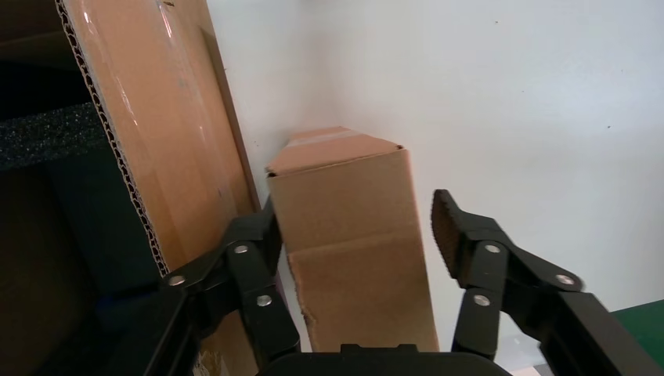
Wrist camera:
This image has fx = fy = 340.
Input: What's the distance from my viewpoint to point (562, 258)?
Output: 36.3 cm
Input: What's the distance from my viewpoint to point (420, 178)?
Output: 32.3 cm
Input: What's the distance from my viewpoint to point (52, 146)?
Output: 21.7 cm
